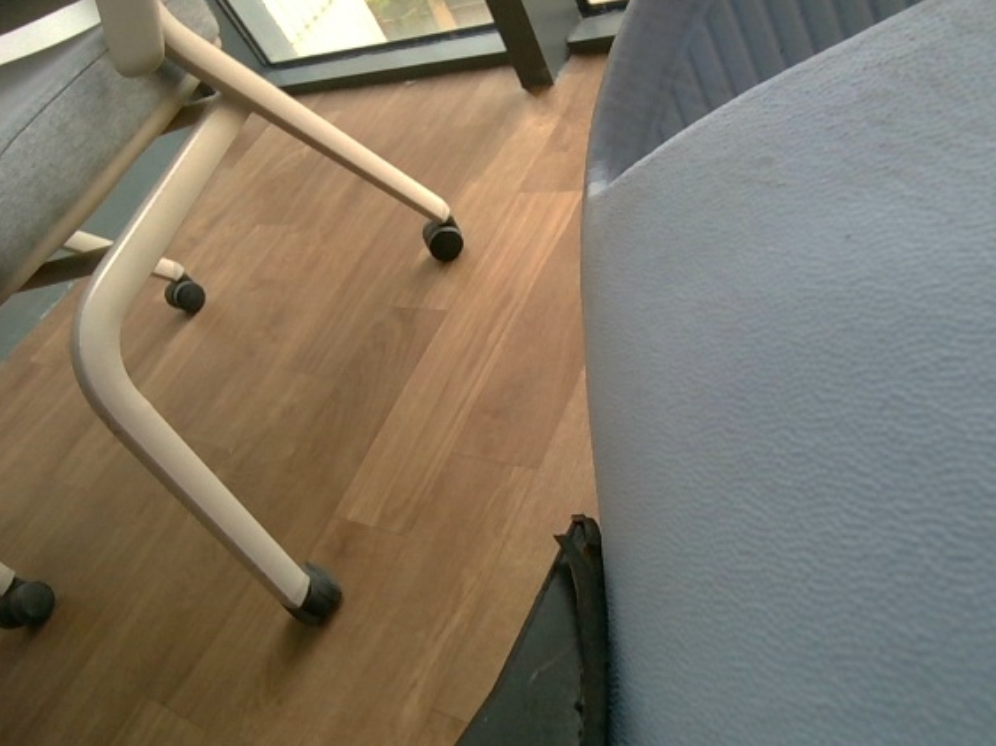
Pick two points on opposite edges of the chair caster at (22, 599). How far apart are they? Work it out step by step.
Real size ~ 5.8 cm
Edge pixels: (22, 580), (22, 626)
Apparent size = 626 - 580 = 46 px
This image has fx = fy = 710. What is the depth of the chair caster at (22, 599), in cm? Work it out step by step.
Depth = focal length * real size / apparent size = 710 * 5.8 / 46 = 89.5 cm
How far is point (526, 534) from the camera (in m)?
0.715
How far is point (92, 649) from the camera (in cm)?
86.0
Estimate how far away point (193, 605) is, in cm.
84.1
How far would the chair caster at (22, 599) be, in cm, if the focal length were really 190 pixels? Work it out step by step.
Depth = focal length * real size / apparent size = 190 * 5.8 / 46 = 24.0 cm
